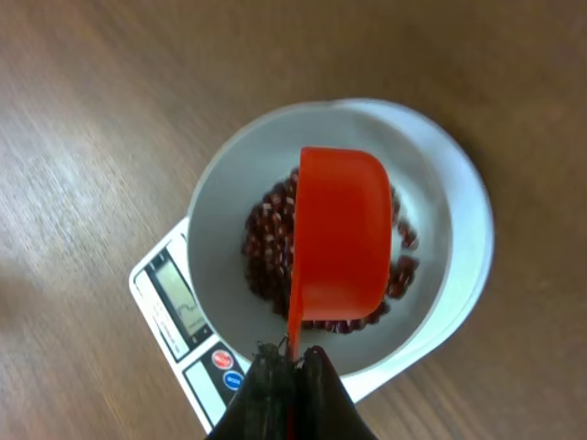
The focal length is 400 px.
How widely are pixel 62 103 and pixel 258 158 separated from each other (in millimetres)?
247

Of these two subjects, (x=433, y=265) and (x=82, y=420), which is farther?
(x=82, y=420)

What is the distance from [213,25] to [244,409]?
1.033ft

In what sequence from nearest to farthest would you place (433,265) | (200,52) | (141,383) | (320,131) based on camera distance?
(433,265) → (320,131) → (141,383) → (200,52)

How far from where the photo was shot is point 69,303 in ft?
1.05

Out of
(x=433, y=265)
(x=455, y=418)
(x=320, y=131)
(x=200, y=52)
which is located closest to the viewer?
(x=433, y=265)

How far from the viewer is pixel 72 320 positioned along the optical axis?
317mm

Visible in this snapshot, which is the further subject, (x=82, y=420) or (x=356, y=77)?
(x=82, y=420)

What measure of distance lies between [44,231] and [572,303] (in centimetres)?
38.2

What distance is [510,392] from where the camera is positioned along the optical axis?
216 mm

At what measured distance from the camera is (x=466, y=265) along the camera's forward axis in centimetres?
19.7

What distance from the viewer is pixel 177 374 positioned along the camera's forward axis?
0.869 feet

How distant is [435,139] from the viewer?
0.685 ft

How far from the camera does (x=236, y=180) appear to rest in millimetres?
208

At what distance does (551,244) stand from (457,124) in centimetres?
8.7

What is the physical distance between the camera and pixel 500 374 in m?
0.22

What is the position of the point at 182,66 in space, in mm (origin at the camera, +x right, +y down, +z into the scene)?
(-88, -121, 318)

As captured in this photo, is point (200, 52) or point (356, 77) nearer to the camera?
point (356, 77)

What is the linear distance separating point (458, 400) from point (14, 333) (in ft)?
1.12

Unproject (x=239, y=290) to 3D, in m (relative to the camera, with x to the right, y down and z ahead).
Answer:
(-0.028, 0.036, 0.210)

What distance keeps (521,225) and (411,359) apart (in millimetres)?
98

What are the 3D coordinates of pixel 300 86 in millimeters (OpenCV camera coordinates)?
(5, -94, 282)

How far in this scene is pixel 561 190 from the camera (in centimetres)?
22.2
